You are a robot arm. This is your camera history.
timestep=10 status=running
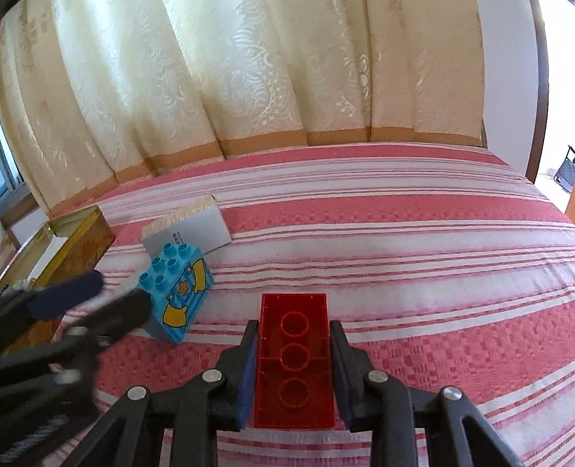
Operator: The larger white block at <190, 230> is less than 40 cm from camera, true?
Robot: Yes.
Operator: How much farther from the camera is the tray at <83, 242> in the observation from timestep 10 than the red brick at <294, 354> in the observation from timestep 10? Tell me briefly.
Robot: Estimated 13.7 cm.
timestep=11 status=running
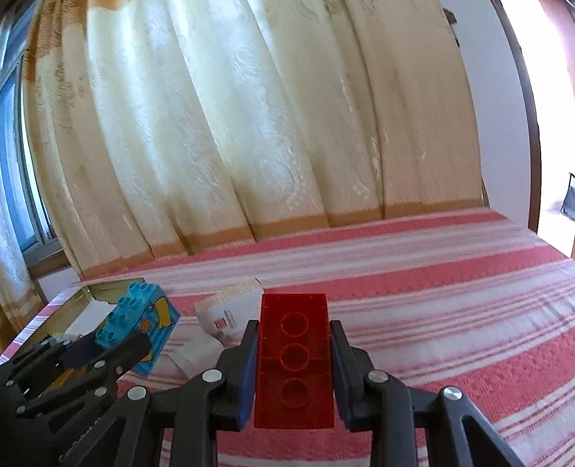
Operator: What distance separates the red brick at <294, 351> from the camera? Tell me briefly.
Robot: Close to 9.5 cm.
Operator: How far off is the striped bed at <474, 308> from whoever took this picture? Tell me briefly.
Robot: Depth: 19.7 cm.
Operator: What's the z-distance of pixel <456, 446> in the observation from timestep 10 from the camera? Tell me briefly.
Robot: Approximately 3.5 cm.
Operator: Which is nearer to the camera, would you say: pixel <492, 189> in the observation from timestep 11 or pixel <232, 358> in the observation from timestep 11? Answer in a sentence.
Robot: Pixel <232, 358> in the observation from timestep 11 is closer to the camera.
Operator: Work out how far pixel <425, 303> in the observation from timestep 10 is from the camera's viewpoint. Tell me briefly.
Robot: 14.9 cm.
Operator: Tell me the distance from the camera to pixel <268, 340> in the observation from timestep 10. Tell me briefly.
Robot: 10.0 cm or so.
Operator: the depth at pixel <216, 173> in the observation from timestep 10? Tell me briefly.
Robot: 39.3 cm, roughly.
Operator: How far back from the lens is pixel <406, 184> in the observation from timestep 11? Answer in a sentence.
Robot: I'd say 44.2 cm.
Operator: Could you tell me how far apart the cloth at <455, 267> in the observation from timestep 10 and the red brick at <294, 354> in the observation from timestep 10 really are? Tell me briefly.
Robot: Roughly 15.2 cm.
